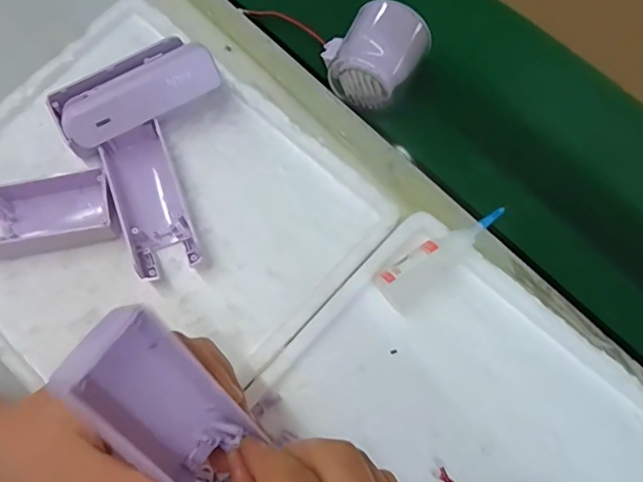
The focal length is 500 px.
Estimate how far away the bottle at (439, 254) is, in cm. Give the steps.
Endpoints: (387, 301), (501, 207)
Physical span ≈ 9.4 cm
Span in pixels = √((501 − 387)² + (301 − 207)²) = 148 px
Distance from the camera = focal length × physical span ÷ span in pixels = 500 × 9.4 ÷ 148 = 31.8 cm
